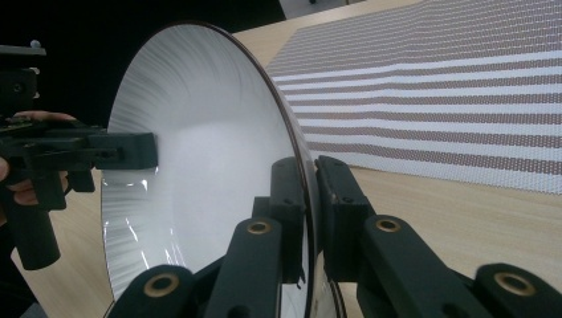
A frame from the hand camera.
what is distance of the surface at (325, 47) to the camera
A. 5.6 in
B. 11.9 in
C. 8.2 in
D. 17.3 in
D
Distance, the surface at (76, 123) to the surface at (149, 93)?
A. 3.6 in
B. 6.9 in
A
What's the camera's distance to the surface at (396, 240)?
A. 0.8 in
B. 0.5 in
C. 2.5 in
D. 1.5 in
C
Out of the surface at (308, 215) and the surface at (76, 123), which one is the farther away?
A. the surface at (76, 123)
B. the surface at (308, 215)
A
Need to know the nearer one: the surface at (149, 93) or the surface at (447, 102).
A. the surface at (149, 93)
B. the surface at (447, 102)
A
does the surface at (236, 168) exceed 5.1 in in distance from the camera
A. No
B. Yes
B
